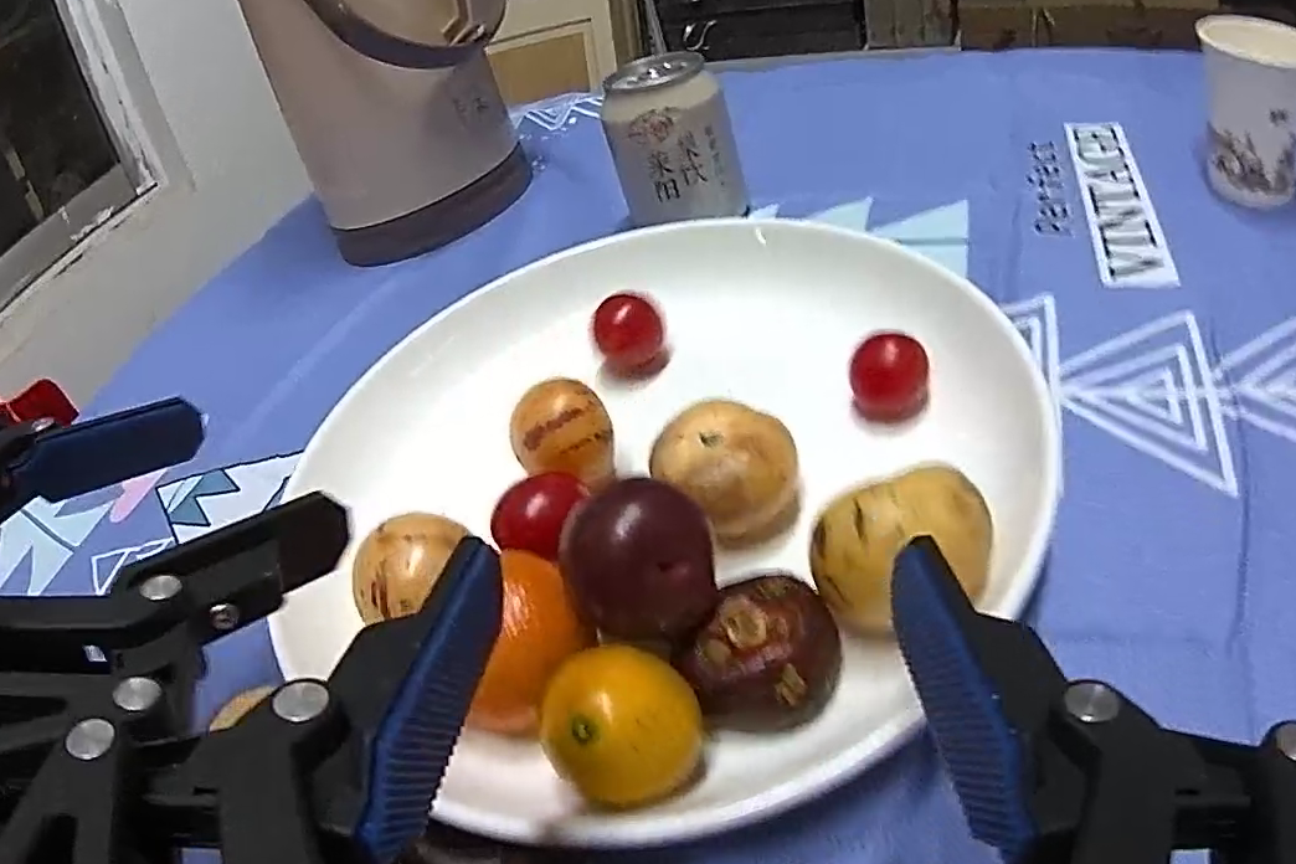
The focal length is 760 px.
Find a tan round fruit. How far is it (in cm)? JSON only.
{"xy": [862, 533], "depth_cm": 16.5}
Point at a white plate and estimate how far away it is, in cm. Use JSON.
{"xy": [765, 309], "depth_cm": 30.9}
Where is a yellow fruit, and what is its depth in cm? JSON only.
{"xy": [620, 718], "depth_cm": 14.4}
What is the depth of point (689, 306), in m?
0.322
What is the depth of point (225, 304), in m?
0.504
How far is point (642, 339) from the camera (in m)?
0.294
